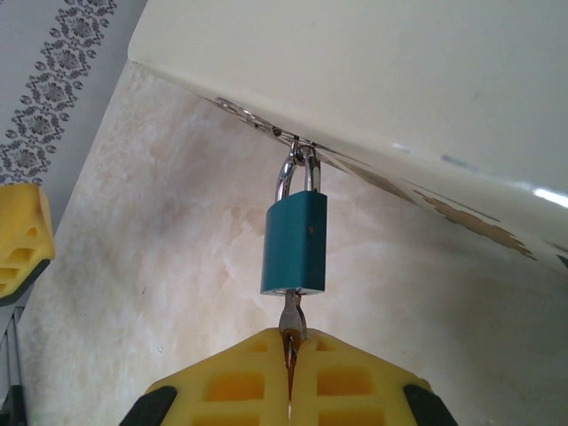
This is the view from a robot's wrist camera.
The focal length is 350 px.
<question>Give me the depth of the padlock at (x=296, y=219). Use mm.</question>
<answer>86 millimeters</answer>
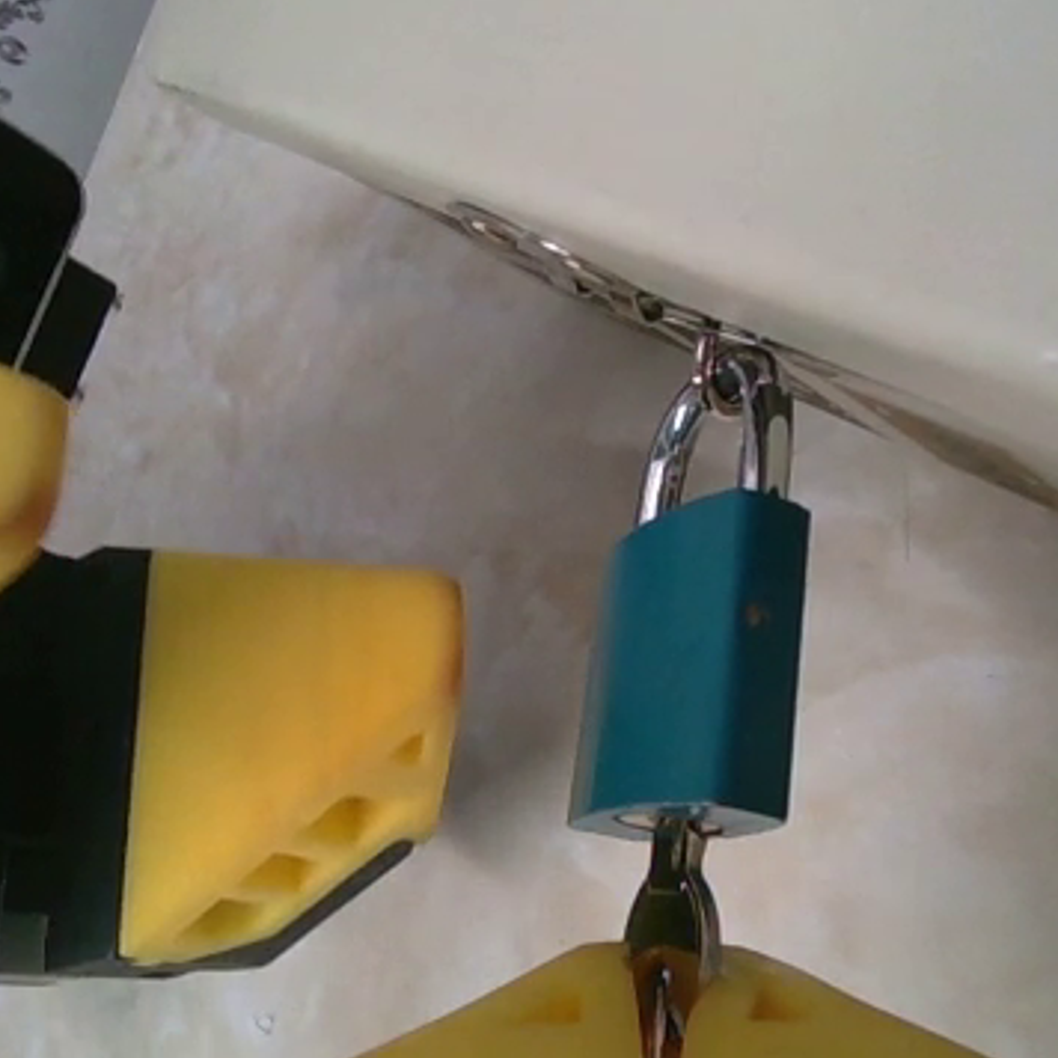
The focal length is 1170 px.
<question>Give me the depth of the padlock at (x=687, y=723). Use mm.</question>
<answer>85 millimeters</answer>
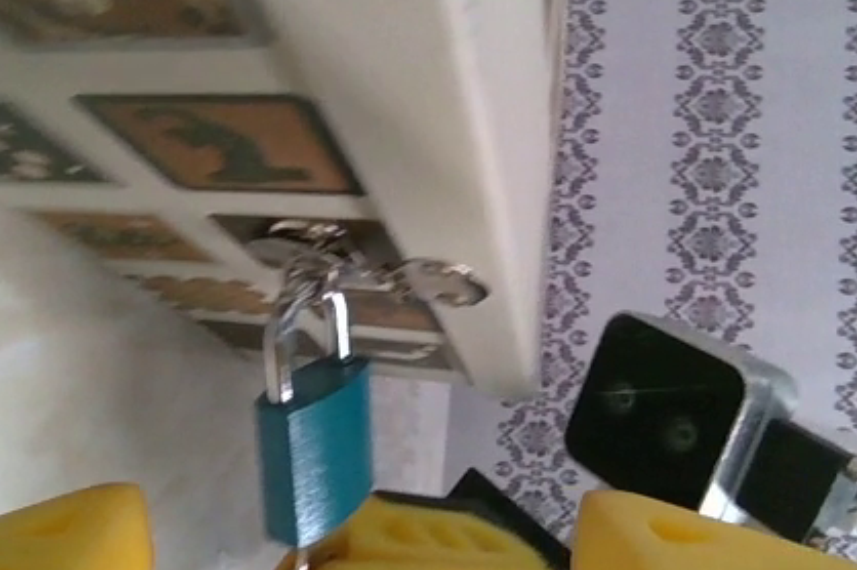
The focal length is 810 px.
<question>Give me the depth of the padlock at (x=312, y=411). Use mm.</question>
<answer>128 millimeters</answer>
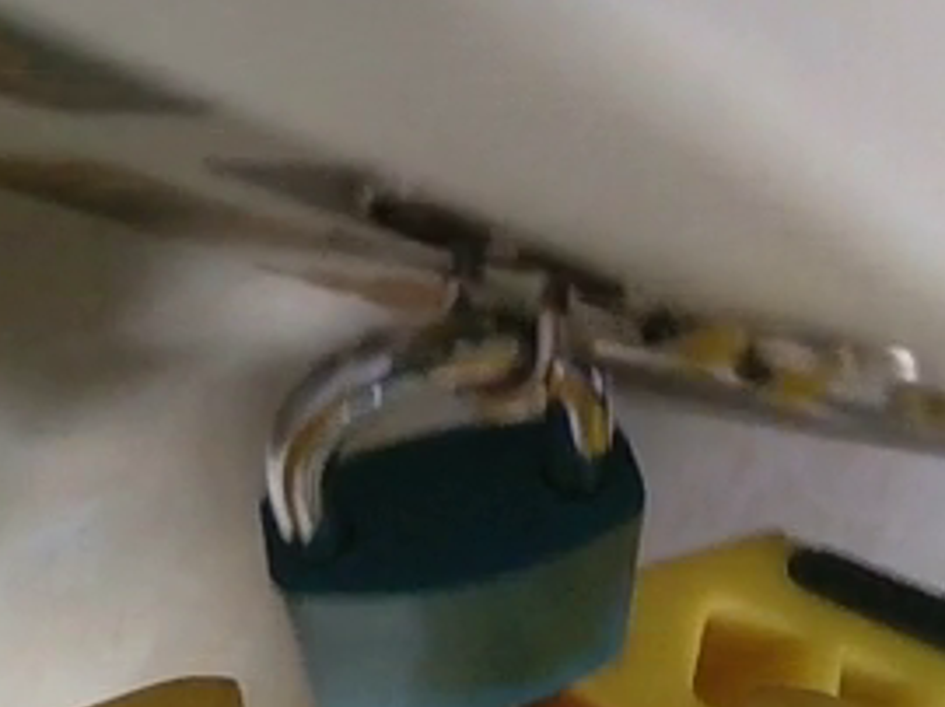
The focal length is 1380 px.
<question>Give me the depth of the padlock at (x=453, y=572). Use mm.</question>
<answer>93 millimeters</answer>
